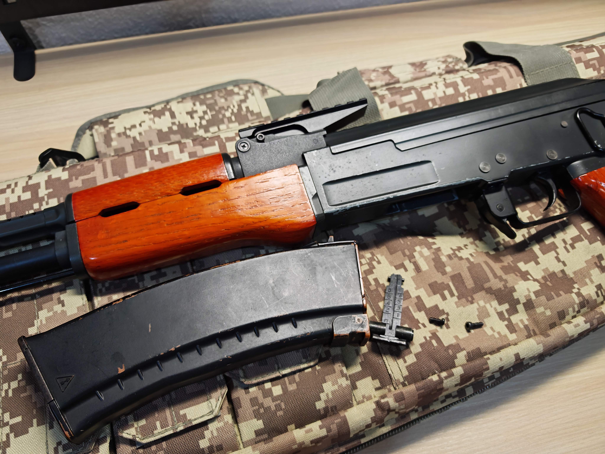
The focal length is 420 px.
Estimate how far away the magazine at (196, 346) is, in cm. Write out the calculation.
Opposite edges: (42, 388), (361, 281)
Real span ~ 22.2 cm
Apparent span = sqrt((361 - 42)**2 + (388 - 281)**2) = 336 px
Depth = focal length * real span / apparent span = 420 * 22.2 / 336 = 27.8 cm
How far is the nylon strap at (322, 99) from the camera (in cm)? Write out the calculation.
Opposite edges: (272, 120), (367, 86)
Real span ~ 8.6 cm
Apparent span = sqrt((367 - 272)**2 + (120 - 86)**2) = 101 px
Depth = focal length * real span / apparent span = 420 * 8.6 / 101 = 35.8 cm
